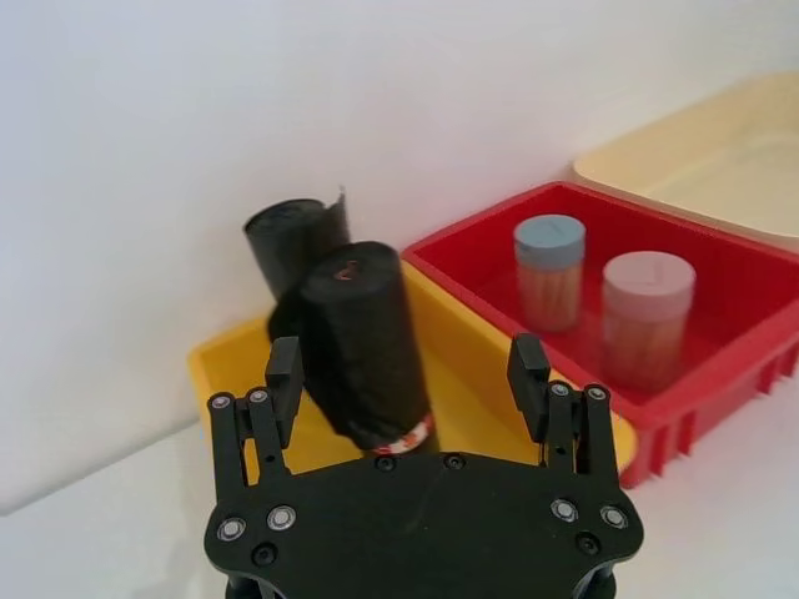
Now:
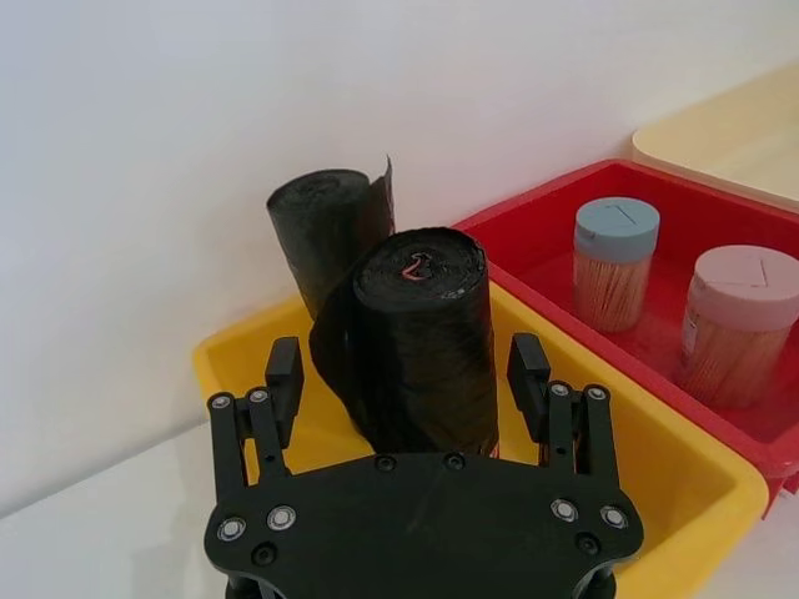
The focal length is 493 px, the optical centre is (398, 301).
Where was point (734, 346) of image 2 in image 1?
[639, 335]
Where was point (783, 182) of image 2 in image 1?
[712, 198]
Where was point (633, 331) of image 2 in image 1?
[571, 329]
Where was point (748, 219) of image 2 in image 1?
[662, 229]
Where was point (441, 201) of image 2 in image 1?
[402, 223]
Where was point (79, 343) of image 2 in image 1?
[86, 352]
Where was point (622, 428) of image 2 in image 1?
hidden
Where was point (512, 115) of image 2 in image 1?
[461, 147]
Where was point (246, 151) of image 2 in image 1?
[228, 185]
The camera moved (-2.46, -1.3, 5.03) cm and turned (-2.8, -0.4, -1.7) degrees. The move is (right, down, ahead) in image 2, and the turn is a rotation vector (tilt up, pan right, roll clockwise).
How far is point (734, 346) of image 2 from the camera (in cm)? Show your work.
Match in image 1: (639, 335)
Lens distortion: small
Without the rotation = (639, 335) rotated by (2.8, 0.4, 1.7) degrees = (642, 318)
Shift in x = 642 - 734 = -92 px
Pixels from centre = 642 - 398 = 244 px
Depth = (focal length * move right - pixels from centre * move ahead) / shift = (493 * (-2.46) - 244 * 5.03) / (-92) = (-1212.78 - 1227.32) / (-92) = -2440.1 / (-92) = 26.5 cm
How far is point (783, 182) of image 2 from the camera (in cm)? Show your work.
Match in image 1: (712, 198)
Lens distortion: small
Without the rotation = (712, 198) rotated by (2.8, 0.4, 1.7) degrees = (724, 182)
Shift in x = 724 - 783 = -59 px
Pixels from centre = 724 - 398 = 326 px
Depth = (focal length * move right - pixels from centre * move ahead) / shift = (493 * (-2.46) - 326 * 5.03) / (-59) = (-1212.78 - 1639.78) / (-59) = -2852.56 / (-59) = 48.3 cm
